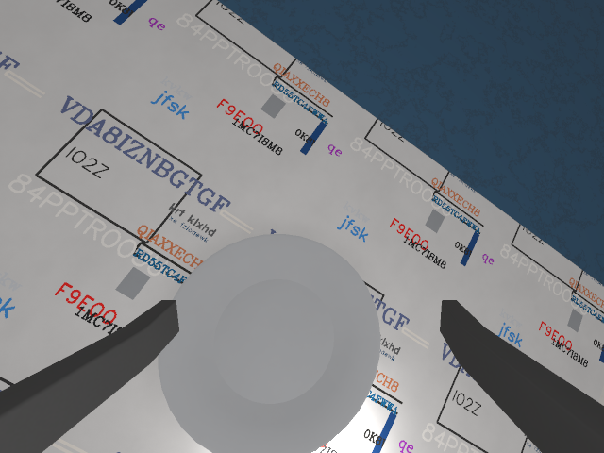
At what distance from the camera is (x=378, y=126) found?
452mm

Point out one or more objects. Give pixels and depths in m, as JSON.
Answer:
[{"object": "plate", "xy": [271, 347], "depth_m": 0.373}]

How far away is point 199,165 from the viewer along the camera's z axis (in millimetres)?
401

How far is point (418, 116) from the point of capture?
1.56 metres

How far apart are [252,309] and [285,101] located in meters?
0.25

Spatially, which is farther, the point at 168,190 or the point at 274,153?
the point at 274,153

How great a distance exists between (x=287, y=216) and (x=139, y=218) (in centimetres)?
15.5

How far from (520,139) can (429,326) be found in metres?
1.66

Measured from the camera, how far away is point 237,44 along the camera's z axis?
43.7 cm

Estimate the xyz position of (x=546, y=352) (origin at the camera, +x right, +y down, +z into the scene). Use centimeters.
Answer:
(33.1, 17.1, 43.4)

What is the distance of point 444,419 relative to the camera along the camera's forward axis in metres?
0.39

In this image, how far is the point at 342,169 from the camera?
43.1 centimetres

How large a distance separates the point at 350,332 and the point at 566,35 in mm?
2419

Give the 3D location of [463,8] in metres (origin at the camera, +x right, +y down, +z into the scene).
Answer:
(0.853, -1.153, 1.737)

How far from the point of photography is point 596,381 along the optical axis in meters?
0.44

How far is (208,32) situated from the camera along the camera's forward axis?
433 mm
